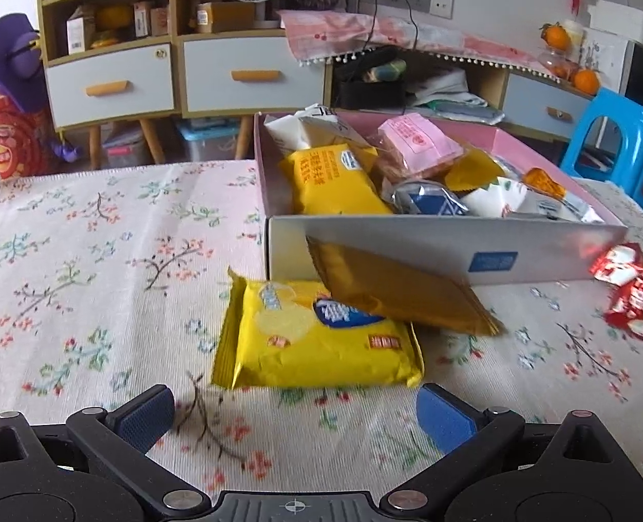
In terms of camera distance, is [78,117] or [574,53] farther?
[574,53]

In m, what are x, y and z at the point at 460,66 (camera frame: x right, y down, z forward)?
(0.440, -0.617, 1.041)

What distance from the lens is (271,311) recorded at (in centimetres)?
15.8

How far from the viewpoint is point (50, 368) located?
146 mm

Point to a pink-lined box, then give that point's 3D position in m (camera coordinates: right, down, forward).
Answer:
(399, 249), at (0.038, -0.006, 0.185)

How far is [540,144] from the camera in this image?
1.21 meters

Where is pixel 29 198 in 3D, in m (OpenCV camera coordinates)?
(-0.269, -0.065, 0.279)

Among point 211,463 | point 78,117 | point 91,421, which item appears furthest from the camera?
point 78,117

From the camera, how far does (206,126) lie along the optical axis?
1036mm

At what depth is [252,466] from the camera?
0.12 m

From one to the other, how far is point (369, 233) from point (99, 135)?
1.07m

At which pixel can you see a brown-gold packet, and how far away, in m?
(404,290), 0.167 m

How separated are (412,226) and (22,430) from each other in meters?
0.17

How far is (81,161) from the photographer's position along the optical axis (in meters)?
1.03

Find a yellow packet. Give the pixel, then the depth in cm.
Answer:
(322,342), 14.9 cm

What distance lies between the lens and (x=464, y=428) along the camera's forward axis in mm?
98

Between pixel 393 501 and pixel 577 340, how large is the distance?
7.16 inches

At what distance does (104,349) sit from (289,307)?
9.4cm

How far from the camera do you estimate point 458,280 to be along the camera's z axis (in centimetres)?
20.5

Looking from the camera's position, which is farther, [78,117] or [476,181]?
[78,117]
